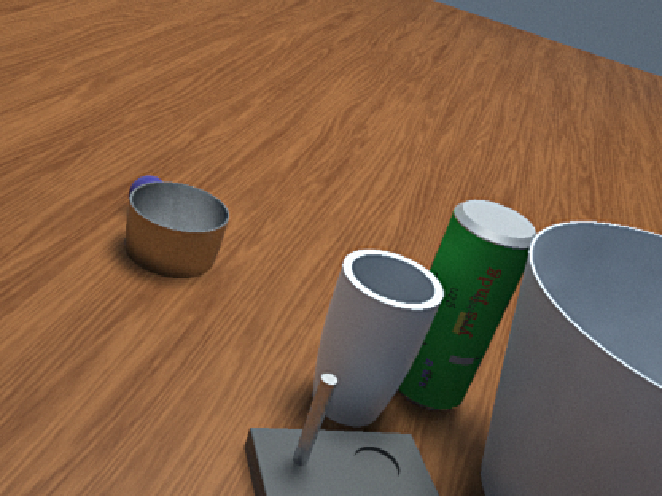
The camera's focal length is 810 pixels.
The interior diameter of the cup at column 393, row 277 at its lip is 2 inches.
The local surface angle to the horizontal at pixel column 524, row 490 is 78 degrees.
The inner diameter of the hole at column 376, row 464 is 1 inch.
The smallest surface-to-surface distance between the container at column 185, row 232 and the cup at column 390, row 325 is 5 inches.
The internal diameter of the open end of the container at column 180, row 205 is 3 inches.
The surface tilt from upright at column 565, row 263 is 11 degrees.
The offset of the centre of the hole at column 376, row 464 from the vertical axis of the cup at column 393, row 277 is 3 inches.
